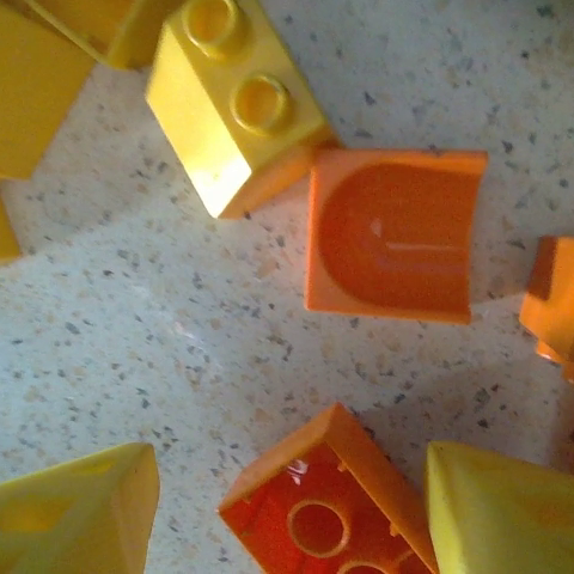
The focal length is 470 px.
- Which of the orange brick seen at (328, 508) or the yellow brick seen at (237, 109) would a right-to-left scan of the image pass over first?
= the orange brick
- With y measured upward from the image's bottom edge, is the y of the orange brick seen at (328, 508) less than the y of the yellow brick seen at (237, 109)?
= yes
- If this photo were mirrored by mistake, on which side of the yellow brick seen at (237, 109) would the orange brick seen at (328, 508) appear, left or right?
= left
